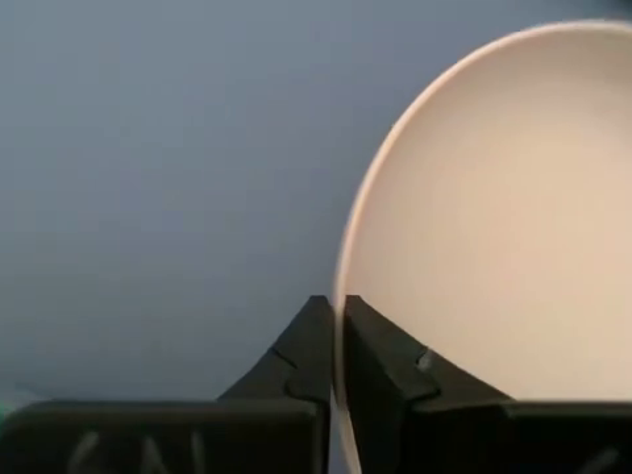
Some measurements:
(1) What's the range from the camera to point column 136, row 260?
[1] 8 cm [2] 17 cm [3] 4 cm
Solution: 2
(2) What's the range from the camera to point column 514, row 204?
[1] 52 cm [2] 27 cm [3] 14 cm
Solution: 3
(3) I want to know how far point column 499, row 275 is from the camera.
[1] 37 cm [2] 22 cm [3] 13 cm [4] 8 cm
Solution: 3
(4) For this image, is the camera closer to point column 115, row 224 or not, when compared with point column 558, row 221?
[1] No [2] Yes
Solution: 1
